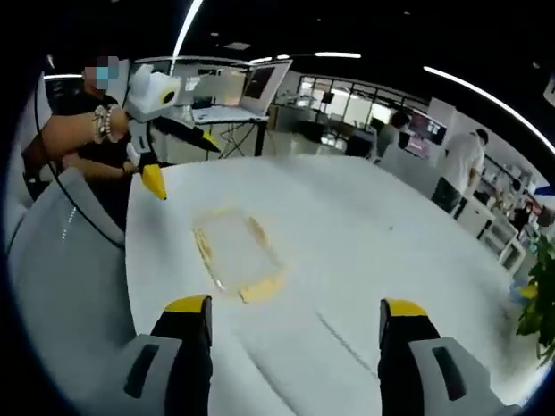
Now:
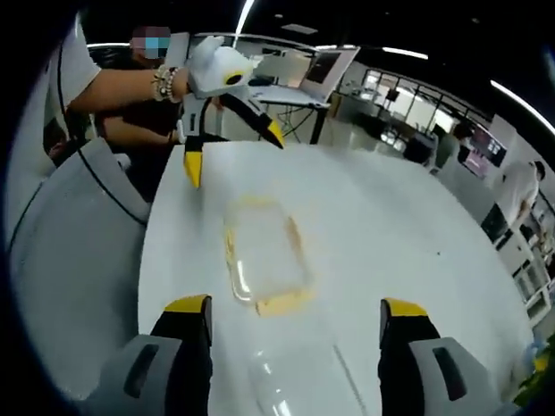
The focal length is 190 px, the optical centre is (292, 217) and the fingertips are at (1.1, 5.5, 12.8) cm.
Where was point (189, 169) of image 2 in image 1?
[150, 182]
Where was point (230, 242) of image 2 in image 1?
[205, 246]
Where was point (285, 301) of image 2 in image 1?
[264, 288]
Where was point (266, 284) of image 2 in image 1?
[244, 276]
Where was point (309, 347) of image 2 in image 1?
[296, 322]
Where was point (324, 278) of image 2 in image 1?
[294, 263]
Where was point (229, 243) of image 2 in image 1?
[204, 247]
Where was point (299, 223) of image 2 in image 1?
[261, 221]
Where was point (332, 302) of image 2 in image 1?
[306, 282]
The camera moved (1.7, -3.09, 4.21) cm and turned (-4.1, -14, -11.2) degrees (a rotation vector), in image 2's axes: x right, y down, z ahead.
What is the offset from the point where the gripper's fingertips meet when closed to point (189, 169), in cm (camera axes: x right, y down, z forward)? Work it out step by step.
Same point in image 1: (150, 182)
Lens distortion: too large to triangulate
Estimated depth ≈ 20.5 cm
Right of the camera ≈ -12.9 cm
Down from the camera ≈ -6.0 cm
Offset = (right, down, depth) - fingertips = (-12.9, -6.0, 20.5) - (1.1, 5.5, 12.8) = (-14.0, -11.5, 7.7) cm
If I closed now, would that point be between the fingertips? no
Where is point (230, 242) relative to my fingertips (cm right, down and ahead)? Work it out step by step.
Same point in image 1: (205, 246)
Lens distortion: too large to triangulate
Estimated depth ≈ 27.2 cm
Right of the camera ≈ -9.4 cm
Down from the camera ≈ 3.8 cm
Offset = (right, down, depth) - fingertips = (-9.4, 3.8, 27.2) - (1.1, 5.5, 12.8) = (-10.5, -1.7, 14.4) cm
If I closed now, would that point be between the fingertips? no
